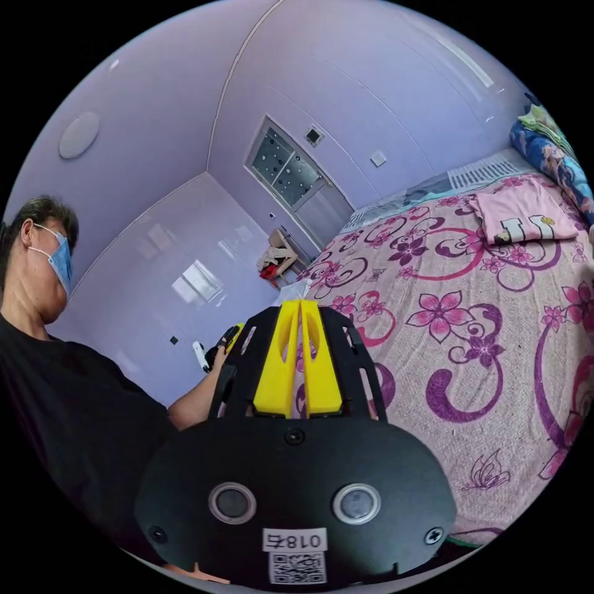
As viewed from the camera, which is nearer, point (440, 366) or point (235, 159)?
point (440, 366)

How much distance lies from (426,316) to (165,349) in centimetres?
245.8

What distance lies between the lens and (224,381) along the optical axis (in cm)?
6.7

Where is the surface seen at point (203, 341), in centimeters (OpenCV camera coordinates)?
(-121.0, 48.4, 197.6)

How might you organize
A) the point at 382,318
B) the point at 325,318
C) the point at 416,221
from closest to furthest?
the point at 325,318 → the point at 382,318 → the point at 416,221

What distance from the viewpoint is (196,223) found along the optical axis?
76.10 inches

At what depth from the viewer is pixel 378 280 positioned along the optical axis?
400 mm

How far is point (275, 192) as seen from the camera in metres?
1.636

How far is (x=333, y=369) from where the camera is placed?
0.072 metres

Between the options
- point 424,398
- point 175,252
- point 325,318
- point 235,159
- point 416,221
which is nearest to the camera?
point 325,318

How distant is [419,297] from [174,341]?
237.6cm

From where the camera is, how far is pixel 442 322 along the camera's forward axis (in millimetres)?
208

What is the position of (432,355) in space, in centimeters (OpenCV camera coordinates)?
(17.7, 7.0, 18.5)

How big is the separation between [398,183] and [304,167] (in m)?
0.783

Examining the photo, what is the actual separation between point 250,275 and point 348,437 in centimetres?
233.4

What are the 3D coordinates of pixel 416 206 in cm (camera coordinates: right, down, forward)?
(46.5, -38.0, 53.9)

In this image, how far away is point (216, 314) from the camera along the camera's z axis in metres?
2.037

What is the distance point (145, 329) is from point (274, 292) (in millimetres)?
1788

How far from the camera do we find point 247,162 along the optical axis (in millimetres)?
1478

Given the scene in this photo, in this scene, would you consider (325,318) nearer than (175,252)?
Yes

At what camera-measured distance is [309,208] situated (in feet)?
5.053

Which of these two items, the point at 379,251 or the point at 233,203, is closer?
the point at 379,251

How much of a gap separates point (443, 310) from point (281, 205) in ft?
6.183
